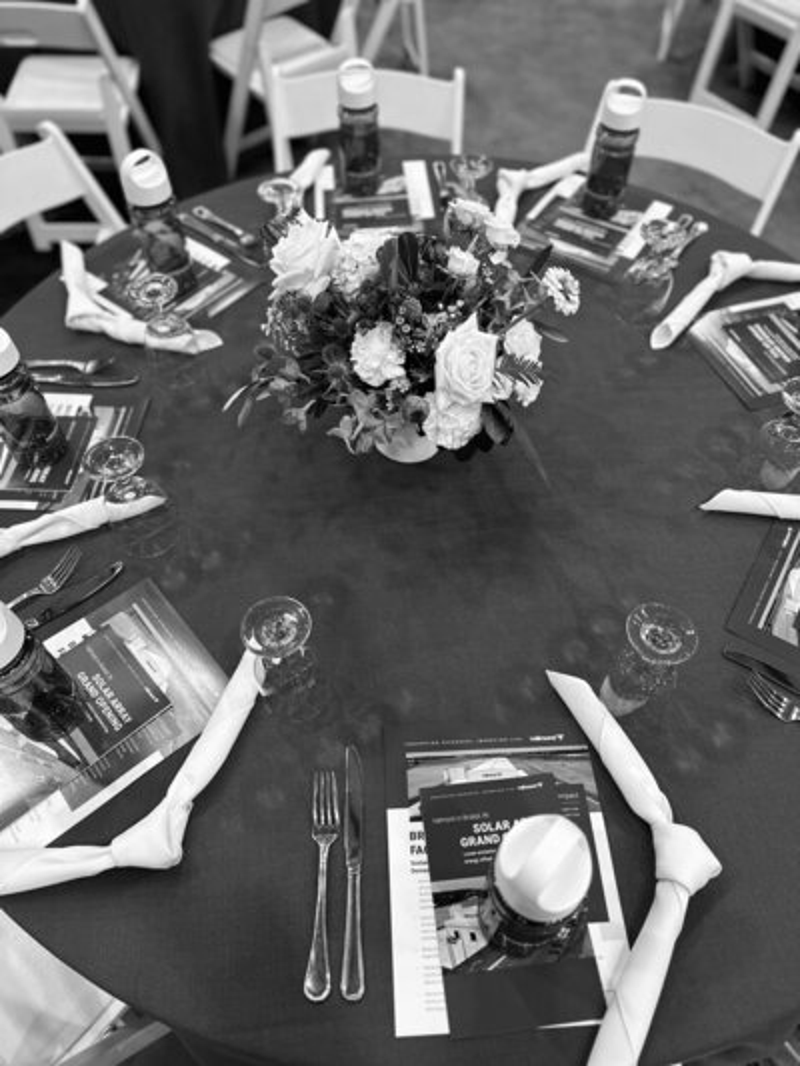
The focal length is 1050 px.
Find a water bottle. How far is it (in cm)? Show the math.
Pixel: (157, 217)
Endpoints: (135, 151), (183, 295)
Size in the image = √((183 − 135)² + (295 − 151)²) = 152 px
Real size ≈ 19.9 cm
Distance = focal length × real size ÷ size in the image = 1050 × 19.9 ÷ 152 = 137.5 cm
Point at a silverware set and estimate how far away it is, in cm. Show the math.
Pixel: (355, 879)
Endpoints: (325, 999), (349, 745)
Size in the image = √((349 − 325)² + (999 − 745)²) = 255 px
Real size ≈ 23.8 cm
Distance = focal length × real size ÷ size in the image = 1050 × 23.8 ÷ 255 = 98.0 cm
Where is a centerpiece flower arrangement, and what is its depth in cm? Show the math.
Pixel: (407, 333)
Endpoints: (259, 349), (575, 309)
Size in the image = √((575 − 259)² + (349 − 309)²) = 319 px
Real size ≈ 32.7 cm
Distance = focal length × real size ÷ size in the image = 1050 × 32.7 ÷ 319 = 107.6 cm
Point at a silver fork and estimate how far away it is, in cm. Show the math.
Pixel: (321, 913)
Endpoints: (317, 1003), (327, 771)
Size in the image = √((327 − 317)² + (1003 − 771)²) = 232 px
Real size ≈ 21.7 cm
Distance = focal length × real size ÷ size in the image = 1050 × 21.7 ÷ 232 = 98.2 cm
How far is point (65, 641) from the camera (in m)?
1.106
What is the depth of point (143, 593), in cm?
114.4
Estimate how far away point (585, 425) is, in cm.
128.4
